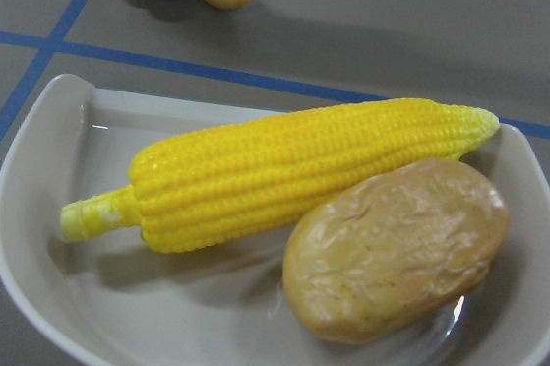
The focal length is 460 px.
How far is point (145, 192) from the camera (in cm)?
17.7
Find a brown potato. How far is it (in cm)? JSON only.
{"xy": [378, 257], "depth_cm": 15.8}
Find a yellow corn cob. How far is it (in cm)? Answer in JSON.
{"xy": [216, 185], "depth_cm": 17.7}
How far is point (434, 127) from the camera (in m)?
0.204
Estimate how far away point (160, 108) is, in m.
0.255
